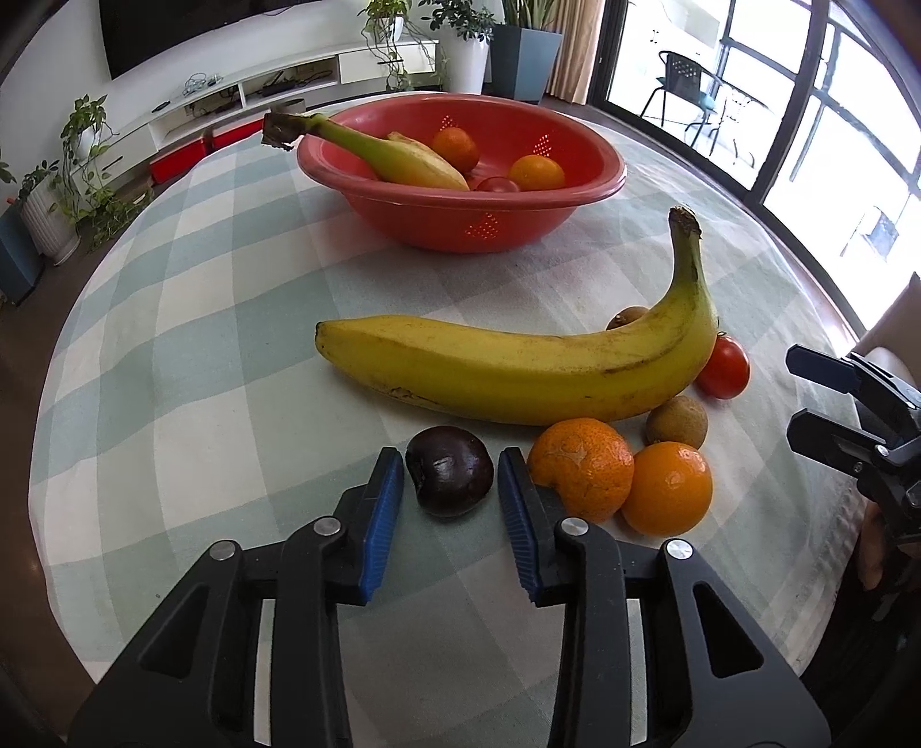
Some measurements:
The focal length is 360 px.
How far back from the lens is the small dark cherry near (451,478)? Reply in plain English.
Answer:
In camera coordinates, the small dark cherry near (451,478) has a depth of 10.9 centimetres.
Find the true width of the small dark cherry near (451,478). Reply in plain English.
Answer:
Side to side, the width of the small dark cherry near (451,478) is about 2.7 centimetres.
